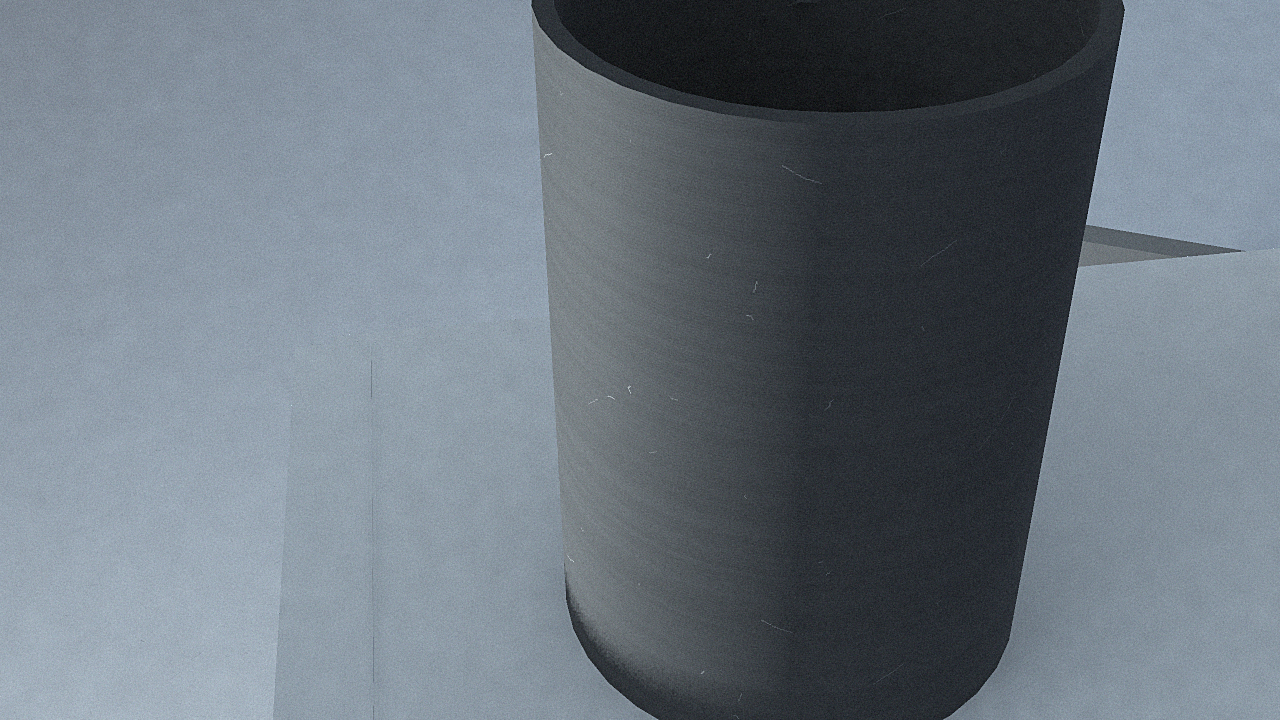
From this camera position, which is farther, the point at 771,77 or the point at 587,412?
the point at 771,77

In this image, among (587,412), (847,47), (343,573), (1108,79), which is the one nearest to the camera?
(1108,79)

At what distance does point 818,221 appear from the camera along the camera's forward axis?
18.7cm

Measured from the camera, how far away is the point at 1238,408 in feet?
1.036

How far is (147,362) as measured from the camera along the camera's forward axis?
2.340 m

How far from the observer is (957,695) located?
251mm

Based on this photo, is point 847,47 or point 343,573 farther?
point 343,573

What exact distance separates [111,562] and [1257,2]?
263.7cm

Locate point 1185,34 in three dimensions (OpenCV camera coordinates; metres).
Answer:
(1.135, -0.677, 3.218)

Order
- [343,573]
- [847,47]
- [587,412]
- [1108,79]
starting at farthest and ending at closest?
[343,573] → [847,47] → [587,412] → [1108,79]

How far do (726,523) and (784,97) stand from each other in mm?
81

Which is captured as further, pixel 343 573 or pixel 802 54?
pixel 343 573

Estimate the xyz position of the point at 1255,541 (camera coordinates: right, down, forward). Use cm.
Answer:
(11.3, 3.3, 28.4)

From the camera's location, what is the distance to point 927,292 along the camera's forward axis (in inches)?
7.68

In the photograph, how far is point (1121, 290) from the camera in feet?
1.151

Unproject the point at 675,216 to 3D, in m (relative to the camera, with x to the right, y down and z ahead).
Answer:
(0.004, -0.018, 0.193)

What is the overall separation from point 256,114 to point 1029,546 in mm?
2867

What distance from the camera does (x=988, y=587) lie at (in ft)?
0.787

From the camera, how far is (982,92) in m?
0.246

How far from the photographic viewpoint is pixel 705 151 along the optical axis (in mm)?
186

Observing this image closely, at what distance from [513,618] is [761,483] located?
75 mm

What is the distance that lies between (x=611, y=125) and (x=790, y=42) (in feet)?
0.239

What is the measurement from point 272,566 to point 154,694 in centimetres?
23.4
